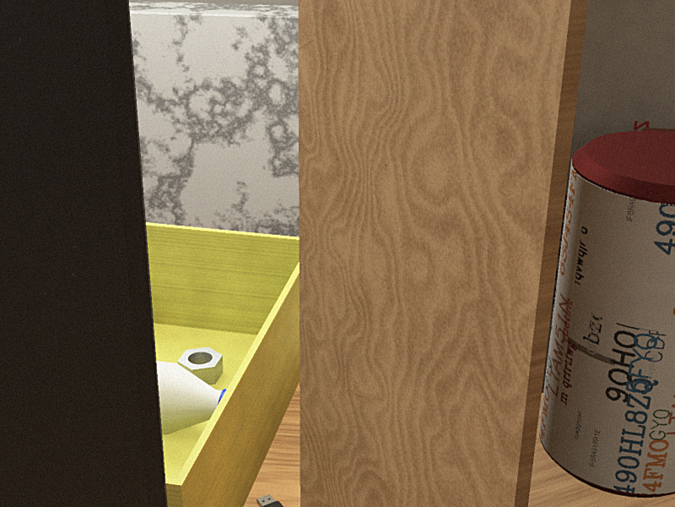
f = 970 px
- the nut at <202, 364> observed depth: 37 inches
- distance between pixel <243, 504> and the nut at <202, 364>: 7 inches
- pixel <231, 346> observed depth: 40 inches
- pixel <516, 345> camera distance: 11 inches
